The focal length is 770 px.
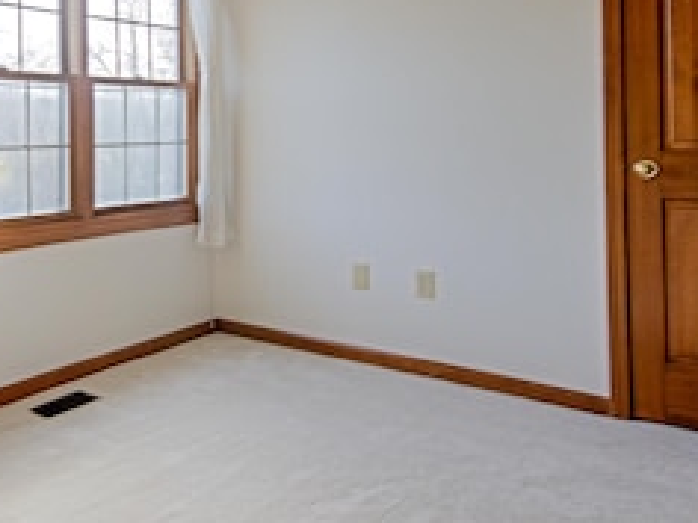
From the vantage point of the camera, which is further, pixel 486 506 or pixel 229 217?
pixel 229 217

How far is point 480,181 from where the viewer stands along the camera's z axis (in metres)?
3.72

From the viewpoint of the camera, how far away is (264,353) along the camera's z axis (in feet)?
13.5

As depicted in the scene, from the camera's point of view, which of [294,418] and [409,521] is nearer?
[409,521]

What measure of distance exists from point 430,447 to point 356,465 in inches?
13.3

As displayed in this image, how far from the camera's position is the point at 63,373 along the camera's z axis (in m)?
3.44

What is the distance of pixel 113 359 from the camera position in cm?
374

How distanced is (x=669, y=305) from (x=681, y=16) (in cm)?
112

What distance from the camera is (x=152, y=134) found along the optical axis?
3.98m

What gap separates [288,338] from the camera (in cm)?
427

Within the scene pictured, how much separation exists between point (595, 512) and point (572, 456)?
1.41ft

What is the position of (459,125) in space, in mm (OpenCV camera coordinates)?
(459, -637, 3714)

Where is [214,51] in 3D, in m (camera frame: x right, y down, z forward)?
(-0.76, -1.17, 4.15)

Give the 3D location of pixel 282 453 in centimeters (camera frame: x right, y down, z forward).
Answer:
(-27, 68, 291)

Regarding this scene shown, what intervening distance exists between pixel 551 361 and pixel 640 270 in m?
0.53

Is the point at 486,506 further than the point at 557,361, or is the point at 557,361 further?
the point at 557,361

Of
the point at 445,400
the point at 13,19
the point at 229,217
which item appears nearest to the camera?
the point at 13,19

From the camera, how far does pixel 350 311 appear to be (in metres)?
4.10

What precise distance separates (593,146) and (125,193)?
2.13 metres

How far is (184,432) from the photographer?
3.00 meters

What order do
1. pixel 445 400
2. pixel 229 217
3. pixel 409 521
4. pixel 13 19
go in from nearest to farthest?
pixel 409 521
pixel 13 19
pixel 445 400
pixel 229 217

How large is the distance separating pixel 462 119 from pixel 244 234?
1366mm

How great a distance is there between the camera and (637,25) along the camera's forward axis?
3.34m
